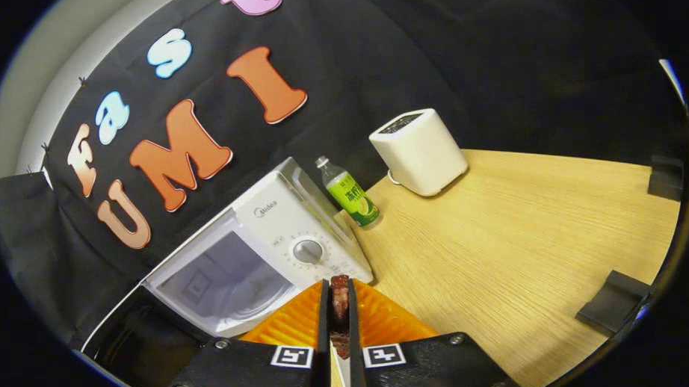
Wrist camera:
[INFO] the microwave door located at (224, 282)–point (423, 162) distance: 61.3 centimeters
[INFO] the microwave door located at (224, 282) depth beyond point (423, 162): 16.3 centimeters
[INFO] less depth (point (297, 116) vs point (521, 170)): point (521, 170)
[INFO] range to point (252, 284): 53.0 centimeters
